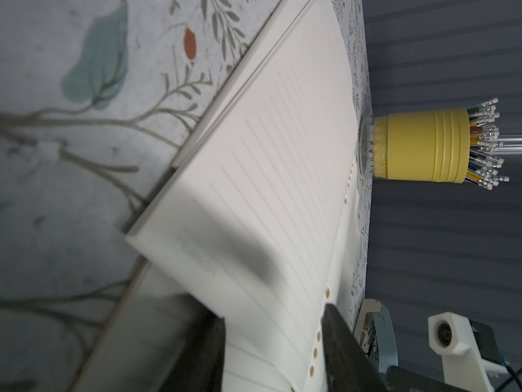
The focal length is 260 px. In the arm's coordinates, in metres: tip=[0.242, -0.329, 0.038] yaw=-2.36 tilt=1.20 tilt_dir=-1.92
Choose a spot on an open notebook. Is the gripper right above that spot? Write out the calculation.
Open notebook: at (275, 163)
Spot straight below the gripper: (244, 310)
Offset right in the image ~ 0.026 m
Offset up in the image ~ 0.052 m
Image right, in the arm's axes = (cos(yaw), sin(yaw)) = (cos(-2.36), sin(-2.36)) = (-0.710, -0.704)
Image up, in the arm's axes = (-sin(yaw), cos(yaw)) = (0.704, -0.710)
Move = offset right * image right + offset up * image up = 0.026 * (-0.710, -0.704) + 0.052 * (0.704, -0.710) = (0.018, -0.055) m
Target = tip + move = (0.242, -0.329) + (0.018, -0.055) = (0.260, -0.384) m
Length of the move = sqrt(0.018**2 + (-0.055)**2) = 0.058 m
Lined up (within 0.02 m)? 0.058 >= 0.02, so no
